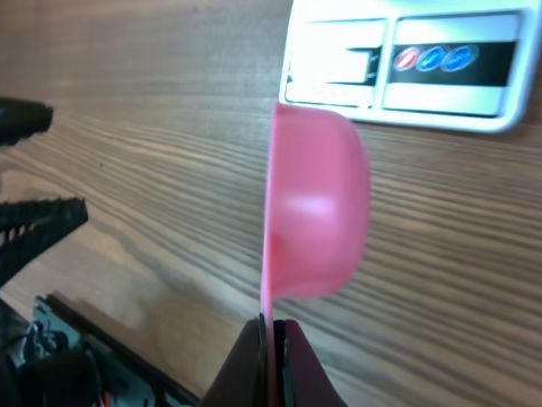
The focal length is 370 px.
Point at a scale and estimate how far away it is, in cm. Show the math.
Position in the image: (410, 62)
Opposite edges: (283, 66), (535, 66)
Span in pixels = 535 - 283 = 252 px
Physical span ≈ 15.4 cm
Distance = focal length · physical span / span in pixels = 370 · 15.4 / 252 = 22.6 cm
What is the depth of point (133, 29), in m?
0.398
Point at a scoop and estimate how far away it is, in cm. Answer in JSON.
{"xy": [305, 242], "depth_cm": 9.7}
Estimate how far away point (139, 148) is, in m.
0.385
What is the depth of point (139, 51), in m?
0.391
